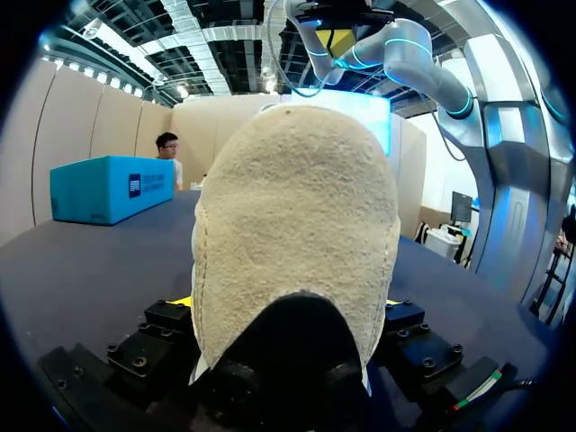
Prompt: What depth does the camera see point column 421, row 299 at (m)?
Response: 0.151 m

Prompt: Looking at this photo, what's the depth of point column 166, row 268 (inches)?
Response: 6.9 in

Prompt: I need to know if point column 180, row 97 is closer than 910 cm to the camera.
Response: yep

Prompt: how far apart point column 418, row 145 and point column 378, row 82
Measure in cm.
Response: 227.7 cm

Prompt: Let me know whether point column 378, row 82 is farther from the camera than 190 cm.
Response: yep

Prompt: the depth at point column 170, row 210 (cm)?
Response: 43.2 cm

